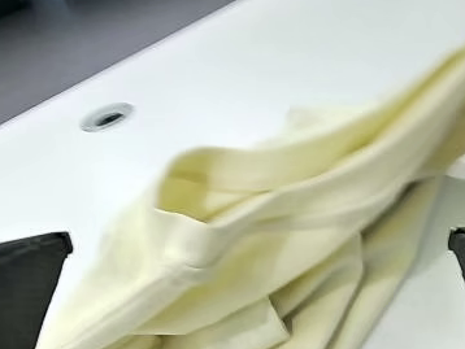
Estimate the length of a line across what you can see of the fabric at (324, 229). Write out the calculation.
Real span ≈ 12.0 cm
Endpoints: (205, 148), (400, 281)
Span in pixels = √((400 - 205)² + (281 - 148)²) = 236 px
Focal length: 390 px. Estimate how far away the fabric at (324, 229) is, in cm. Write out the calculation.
Distance = focal length · real span / span in pixels = 390 · 12.0 / 236 = 19.8 cm
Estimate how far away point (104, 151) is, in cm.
42.1
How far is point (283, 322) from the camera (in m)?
0.201
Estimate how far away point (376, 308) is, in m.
0.199
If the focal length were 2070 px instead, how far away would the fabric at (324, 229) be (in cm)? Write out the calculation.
Distance = focal length · real span / span in pixels = 2070 · 12.0 / 236 = 105.3 cm
